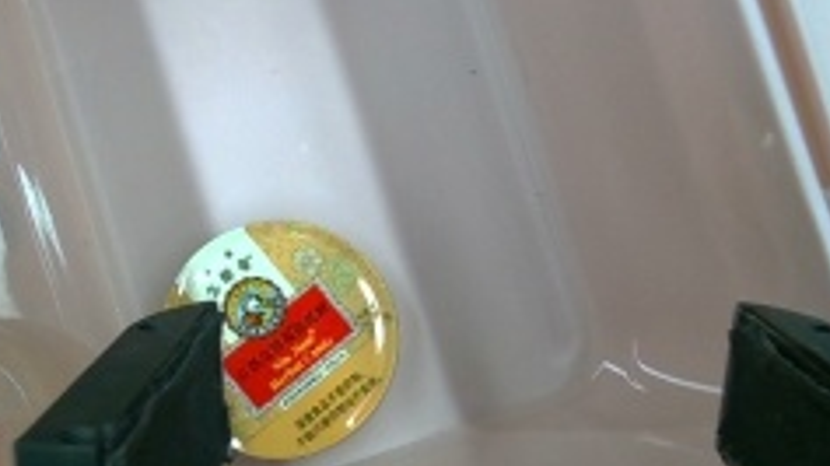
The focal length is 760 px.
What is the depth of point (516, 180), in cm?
25.3
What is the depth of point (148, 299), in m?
0.244
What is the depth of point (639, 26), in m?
0.168
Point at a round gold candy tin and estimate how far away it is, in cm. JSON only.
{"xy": [295, 289], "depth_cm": 22.3}
